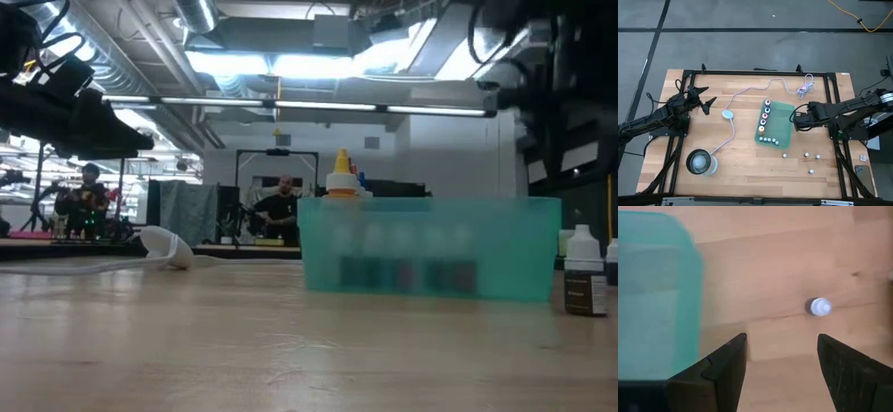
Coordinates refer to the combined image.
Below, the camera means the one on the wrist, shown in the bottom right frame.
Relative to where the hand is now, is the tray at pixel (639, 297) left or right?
left
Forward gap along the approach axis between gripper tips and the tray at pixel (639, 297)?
about 4.2 in
